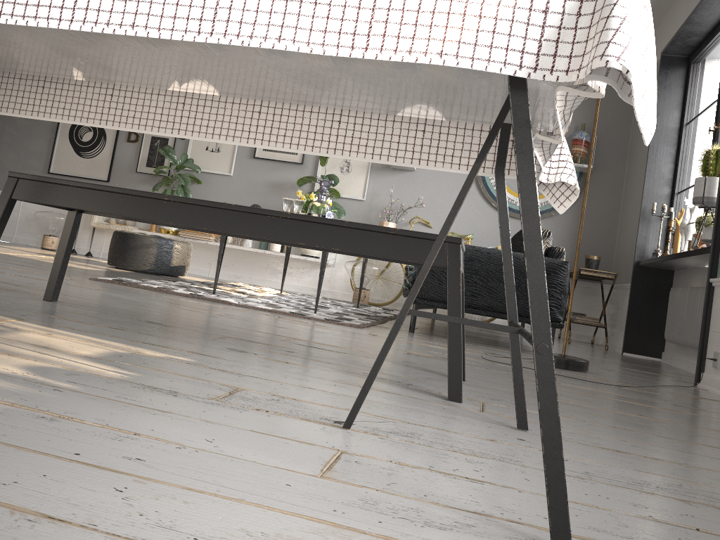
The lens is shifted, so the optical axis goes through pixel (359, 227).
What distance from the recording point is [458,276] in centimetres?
178

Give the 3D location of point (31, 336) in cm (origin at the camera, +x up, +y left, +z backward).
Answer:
(-29, 88, -166)

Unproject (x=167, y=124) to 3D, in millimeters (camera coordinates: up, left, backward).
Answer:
(298, 558, -1805)

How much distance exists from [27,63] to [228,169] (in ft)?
17.3

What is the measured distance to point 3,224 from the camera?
209 cm

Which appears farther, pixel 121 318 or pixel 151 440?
pixel 121 318

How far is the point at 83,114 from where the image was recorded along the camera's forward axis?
73.2 inches

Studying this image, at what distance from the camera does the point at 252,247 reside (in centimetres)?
689

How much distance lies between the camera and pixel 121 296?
10.4 feet

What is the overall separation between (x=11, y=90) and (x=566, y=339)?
2.70m

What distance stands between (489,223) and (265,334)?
4.28 m

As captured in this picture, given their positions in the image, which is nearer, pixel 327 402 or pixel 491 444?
pixel 491 444

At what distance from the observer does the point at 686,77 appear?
5.29 m

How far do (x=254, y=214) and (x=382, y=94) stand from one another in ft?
2.09

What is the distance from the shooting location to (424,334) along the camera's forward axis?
3894 mm

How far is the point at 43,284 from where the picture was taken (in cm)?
309

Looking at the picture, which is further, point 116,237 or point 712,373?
point 116,237

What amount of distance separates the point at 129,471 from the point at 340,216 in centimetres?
564

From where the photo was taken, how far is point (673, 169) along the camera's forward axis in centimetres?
524

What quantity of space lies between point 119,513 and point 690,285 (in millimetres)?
4891

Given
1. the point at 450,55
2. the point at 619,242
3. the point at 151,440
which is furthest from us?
the point at 619,242

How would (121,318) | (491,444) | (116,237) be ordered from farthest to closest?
(116,237)
(121,318)
(491,444)

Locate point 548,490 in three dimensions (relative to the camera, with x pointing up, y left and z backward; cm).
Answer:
(-34, -24, -81)
